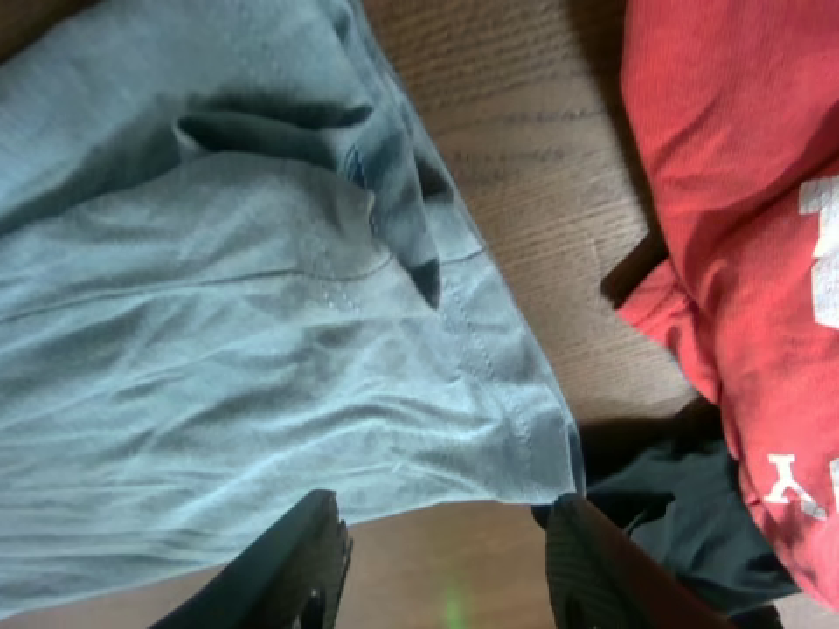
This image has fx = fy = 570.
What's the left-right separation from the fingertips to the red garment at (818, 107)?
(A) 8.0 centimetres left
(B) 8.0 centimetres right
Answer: B
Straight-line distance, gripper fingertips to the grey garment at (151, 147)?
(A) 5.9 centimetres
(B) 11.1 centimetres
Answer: B
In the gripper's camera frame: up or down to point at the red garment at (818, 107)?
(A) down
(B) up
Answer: B
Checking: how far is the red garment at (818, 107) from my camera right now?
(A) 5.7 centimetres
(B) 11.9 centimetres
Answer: B
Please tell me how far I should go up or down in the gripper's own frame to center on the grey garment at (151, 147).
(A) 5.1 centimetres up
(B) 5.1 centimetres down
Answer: A
